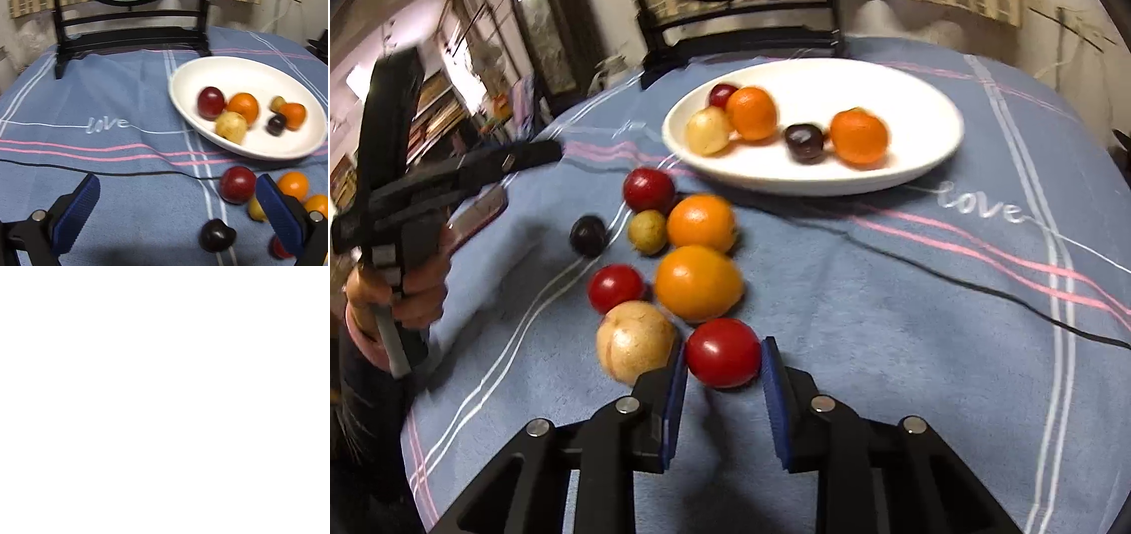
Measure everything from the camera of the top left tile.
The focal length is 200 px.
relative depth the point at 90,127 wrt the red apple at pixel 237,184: 4 inches
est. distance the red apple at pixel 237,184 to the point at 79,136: 8 inches
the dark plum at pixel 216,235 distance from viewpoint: 5 inches
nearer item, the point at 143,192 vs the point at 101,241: the point at 101,241
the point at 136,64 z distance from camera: 15 inches
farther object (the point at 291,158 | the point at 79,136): the point at 79,136
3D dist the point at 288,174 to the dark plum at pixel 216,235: 4 inches
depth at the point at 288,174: 7 inches
